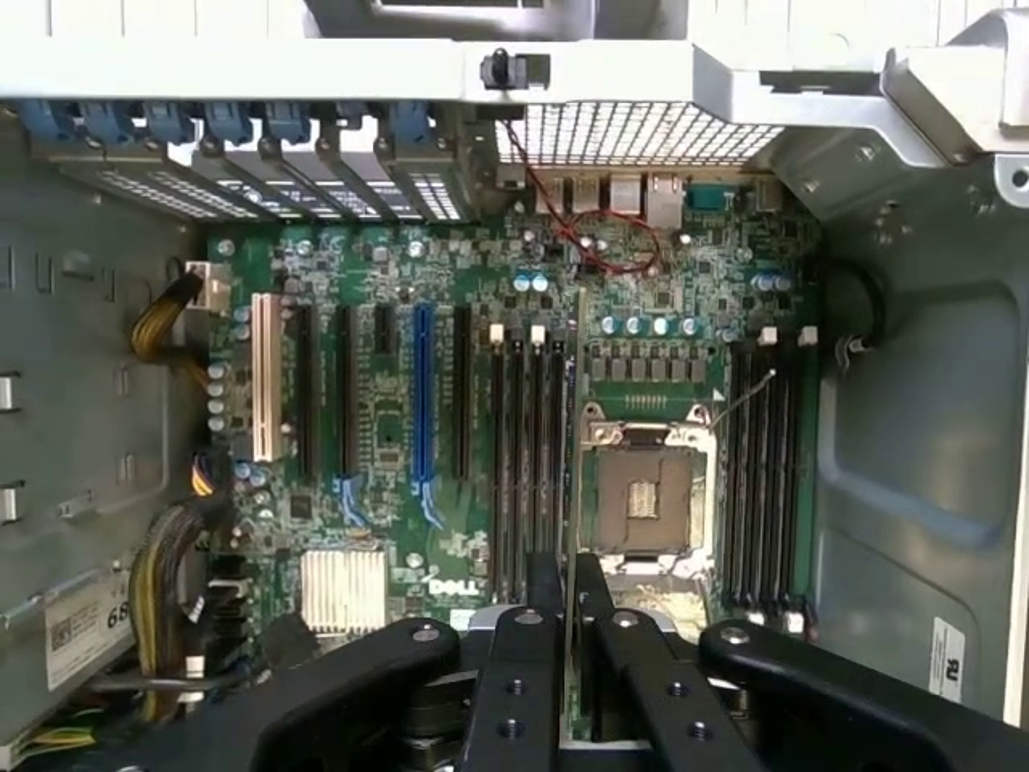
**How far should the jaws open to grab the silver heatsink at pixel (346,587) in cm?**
4.5 cm

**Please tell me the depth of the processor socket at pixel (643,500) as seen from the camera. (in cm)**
33.5 cm

